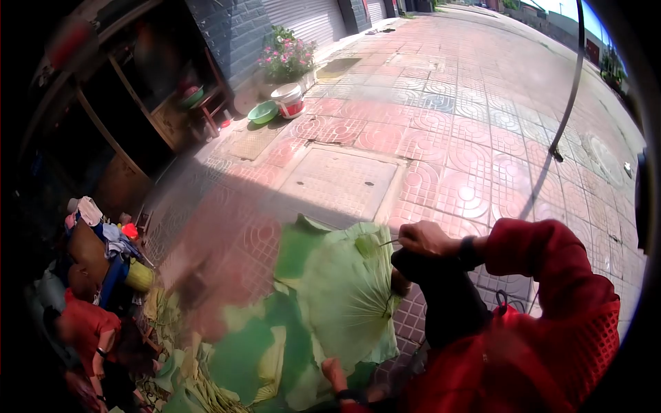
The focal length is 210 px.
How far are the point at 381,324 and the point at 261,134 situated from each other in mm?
1913

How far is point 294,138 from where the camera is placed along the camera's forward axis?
1709 millimetres

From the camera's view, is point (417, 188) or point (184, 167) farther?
point (184, 167)

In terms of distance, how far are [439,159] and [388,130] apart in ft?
1.491

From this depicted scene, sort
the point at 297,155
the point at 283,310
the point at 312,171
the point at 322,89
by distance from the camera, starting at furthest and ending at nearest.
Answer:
the point at 322,89
the point at 297,155
the point at 312,171
the point at 283,310

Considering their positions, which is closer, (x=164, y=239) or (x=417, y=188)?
(x=417, y=188)

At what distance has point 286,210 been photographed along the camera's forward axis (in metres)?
1.256

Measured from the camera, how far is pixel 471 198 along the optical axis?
101.8 centimetres

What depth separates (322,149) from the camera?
1529 millimetres

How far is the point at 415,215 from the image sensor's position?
1026mm

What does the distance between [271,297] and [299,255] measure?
10.03 inches

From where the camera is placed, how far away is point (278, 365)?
0.607m

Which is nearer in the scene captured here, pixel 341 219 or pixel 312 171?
pixel 341 219

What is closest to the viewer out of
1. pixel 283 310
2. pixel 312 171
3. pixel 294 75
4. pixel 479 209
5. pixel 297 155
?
pixel 283 310

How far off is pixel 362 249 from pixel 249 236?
0.715m

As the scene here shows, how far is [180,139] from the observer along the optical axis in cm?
216.3

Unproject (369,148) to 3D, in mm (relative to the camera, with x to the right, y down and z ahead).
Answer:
(265, -377, 1407)

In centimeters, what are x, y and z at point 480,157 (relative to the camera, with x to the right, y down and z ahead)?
(102.3, -31.1, 115.7)

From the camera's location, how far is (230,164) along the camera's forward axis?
1.782 m

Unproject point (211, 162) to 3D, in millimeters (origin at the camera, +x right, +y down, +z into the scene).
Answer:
(-1244, -416, 1924)

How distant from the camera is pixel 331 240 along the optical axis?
1.020 meters

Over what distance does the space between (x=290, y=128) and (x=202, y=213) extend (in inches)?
42.55

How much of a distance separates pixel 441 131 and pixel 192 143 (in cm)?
267.0
